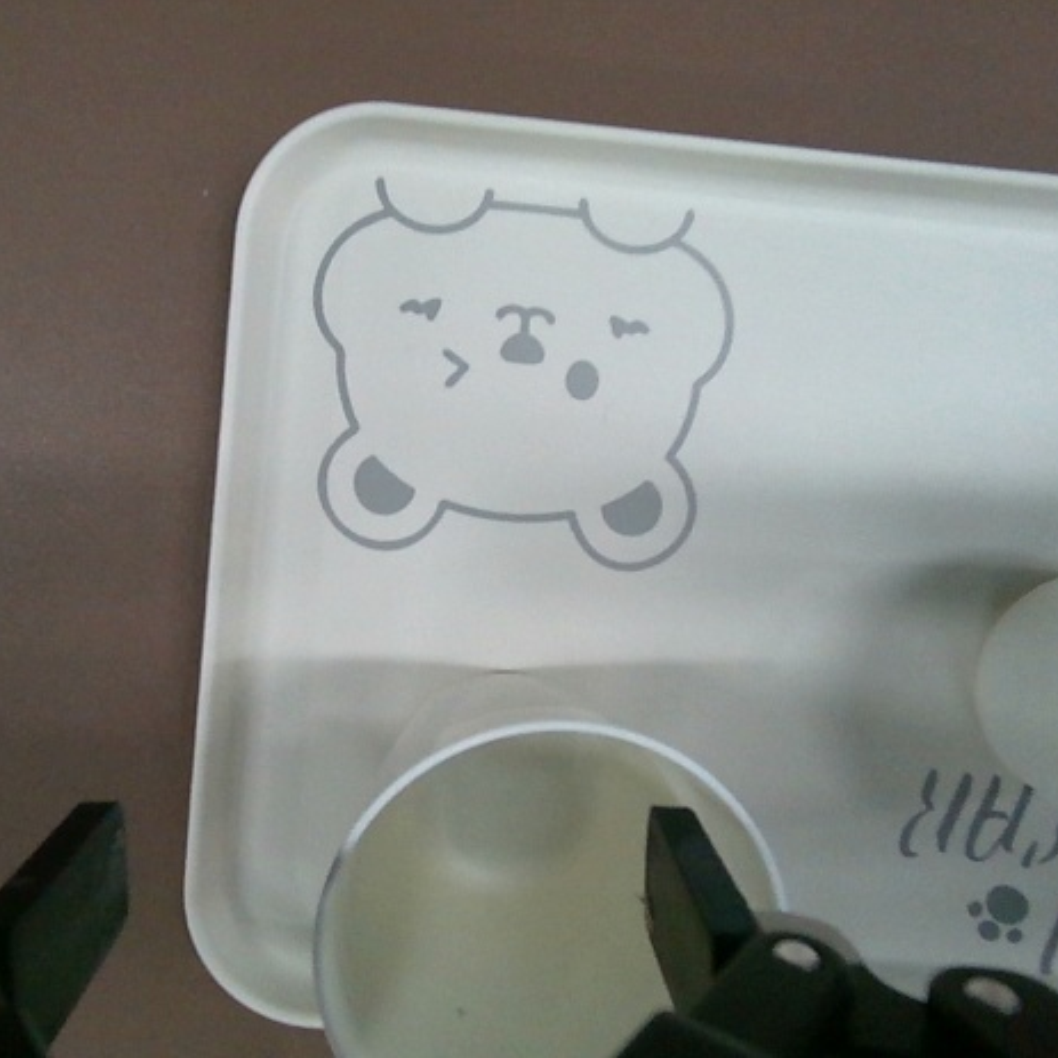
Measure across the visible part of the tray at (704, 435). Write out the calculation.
Actual span ~ 20.6 cm
Opposite edges: (210, 560), (1030, 588)
Span in the image = sqrt((1030 - 210)**2 + (588 - 560)**2) = 820 px
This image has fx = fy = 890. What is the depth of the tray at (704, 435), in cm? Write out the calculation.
Depth = focal length * actual span / span in the image = 890 * 20.6 / 820 = 22.4 cm
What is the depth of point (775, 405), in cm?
22.0
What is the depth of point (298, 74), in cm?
21.7
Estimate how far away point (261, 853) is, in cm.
21.9
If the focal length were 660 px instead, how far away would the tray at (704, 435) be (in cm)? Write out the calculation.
Depth = focal length * actual span / span in the image = 660 * 20.6 / 820 = 16.6 cm
